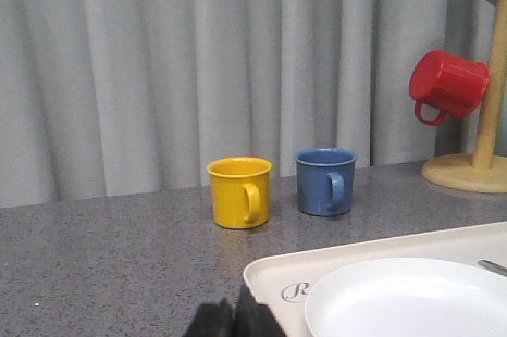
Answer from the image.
Suppose the image were accidentally flipped top-to-bottom. On which side of centre would the red mug then be, right or left?
Options: right | left
-> right
If an object at the centre and the red mug were listed from left to right, would the red mug be listed before or after the centre object?
Options: before | after
-> after
Which thirds line could the wooden mug tree reach without crossing the centre of the frame: left or right?
Options: left | right
-> right
If a printer prints this photo starting from its top edge, which of the red mug or the wooden mug tree gets printed first?
Options: the wooden mug tree | the red mug
-> the red mug
